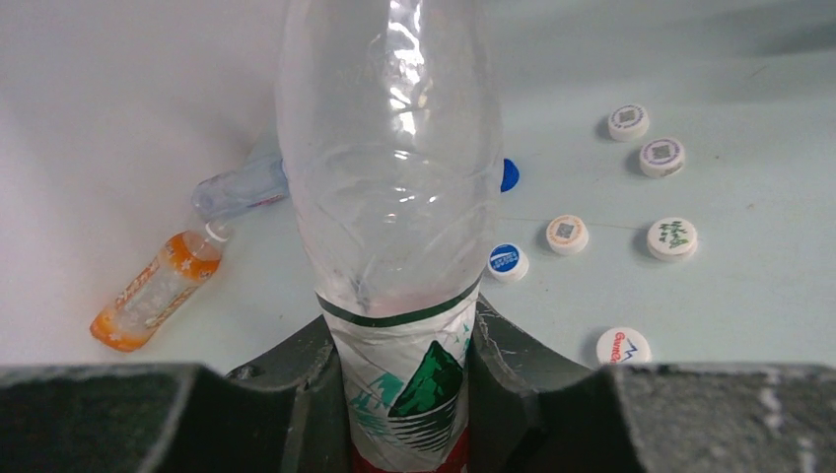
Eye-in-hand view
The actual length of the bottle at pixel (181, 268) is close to 21 cm.
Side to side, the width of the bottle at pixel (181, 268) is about 6 cm.
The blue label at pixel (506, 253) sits 33 cm from the camera.
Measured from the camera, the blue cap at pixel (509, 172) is 38 cm away.
